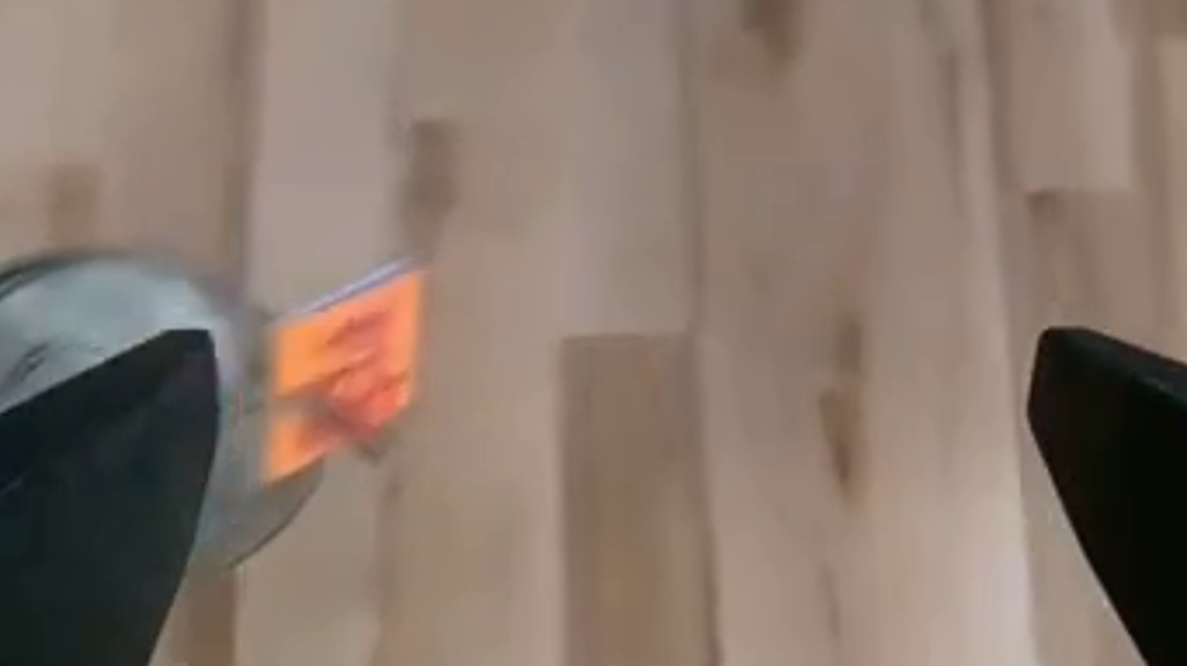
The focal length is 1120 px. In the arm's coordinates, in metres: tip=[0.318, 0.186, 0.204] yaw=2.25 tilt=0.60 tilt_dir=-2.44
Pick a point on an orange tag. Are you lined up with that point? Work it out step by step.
Orange tag: pixel (348, 345)
Where the gripper would land, going straight down: (590, 420)
Error right in the image ≈ -0.054 m
Error up in the image ≈ 0.014 m
Image right, in the arm's axes = (cos(yaw), sin(yaw)) = (cos(2.25), sin(2.25)) = (-0.628, 0.778)
Image up, in the arm's axes = (-sin(yaw), cos(yaw)) = (-0.778, -0.628)
Move = error right × image right + error up × image up = -0.054 × (-0.628, 0.778) + 0.014 × (-0.778, -0.628) = (0.023, -0.051) m
Target = tip + move = (0.318, 0.186) + (0.023, -0.051) = (0.341, 0.135) m
Distance to move = √(0.023² + (-0.051)²) = 0.056 m
Lined up (within 0.02 m)? 0.056 ≥ 0.02, so no
